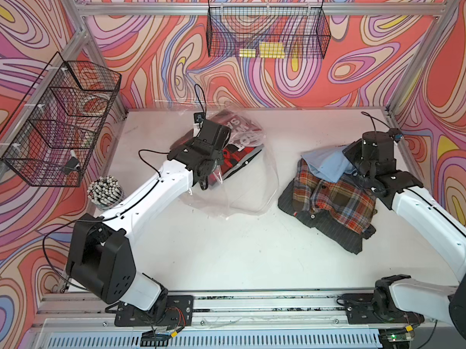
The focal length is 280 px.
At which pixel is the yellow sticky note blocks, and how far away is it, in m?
(270, 50), 0.840 m
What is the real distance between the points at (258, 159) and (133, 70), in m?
0.607
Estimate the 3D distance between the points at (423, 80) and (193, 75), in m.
0.887
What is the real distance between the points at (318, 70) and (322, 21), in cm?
26.9
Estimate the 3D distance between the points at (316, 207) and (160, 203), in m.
0.533
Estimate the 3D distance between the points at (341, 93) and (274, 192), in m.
0.561
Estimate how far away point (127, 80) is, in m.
1.151
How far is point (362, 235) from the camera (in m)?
0.847
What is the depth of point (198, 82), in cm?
116.6
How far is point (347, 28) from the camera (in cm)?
100.0
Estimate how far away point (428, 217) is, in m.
0.506
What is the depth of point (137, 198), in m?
0.484
